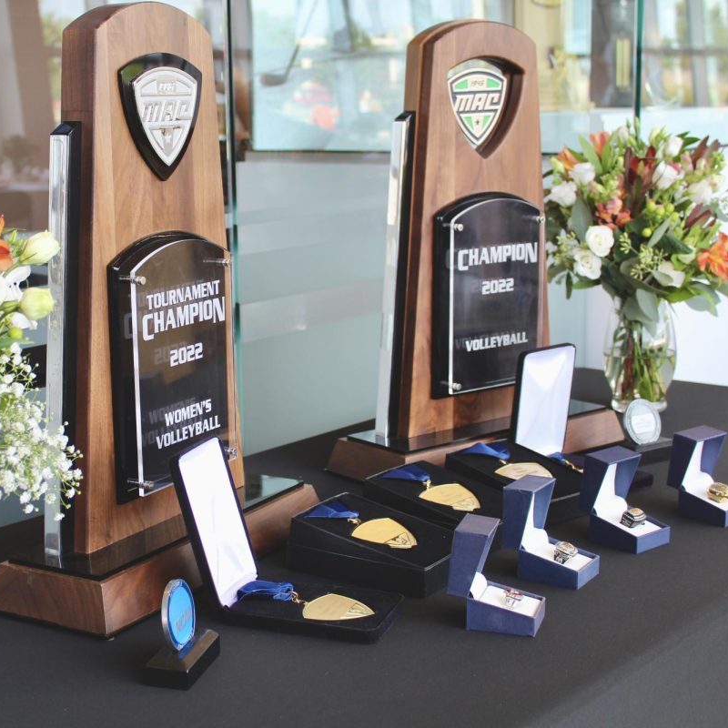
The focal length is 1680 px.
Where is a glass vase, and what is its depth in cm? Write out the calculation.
Pixel: (640, 357)
Edge pixels: (621, 411), (660, 301)
Apparent size = sqrt((660 - 621)^2 + (411 - 301)^2) = 117 px
True size: about 13.6 cm
Depth = focal length * true size / apparent size = 1680 * 13.6 / 117 = 195.3 cm
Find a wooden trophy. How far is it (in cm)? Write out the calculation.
Pixel: (462, 253)
Edge pixels: (439, 463), (479, 21)
Apparent size = sqrt((479 - 439)^2 + (463 - 21)^2) = 444 px
True size: about 48.3 cm
Depth = focal length * true size / apparent size = 1680 * 48.3 / 444 = 182.8 cm
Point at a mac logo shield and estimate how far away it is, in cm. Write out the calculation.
Pixel: (161, 107)
Edge pixels: (157, 54), (164, 179)
Apparent size = sqrt((164 - 157)^2 + (179 - 54)^2) = 125 px
True size: about 11.5 cm
Depth = focal length * true size / apparent size = 1680 * 11.5 / 125 = 154.6 cm
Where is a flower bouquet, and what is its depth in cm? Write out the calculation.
Pixel: (643, 244)
Edge pixels: (637, 121), (659, 407)
Apparent size = sqrt((659 - 637)^2 + (407 - 121)^2) = 287 px
True size: about 32.4 cm
Depth = focal length * true size / apparent size = 1680 * 32.4 / 287 = 189.7 cm
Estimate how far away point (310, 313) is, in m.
2.082
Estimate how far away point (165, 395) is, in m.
1.548
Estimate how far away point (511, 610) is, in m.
1.437
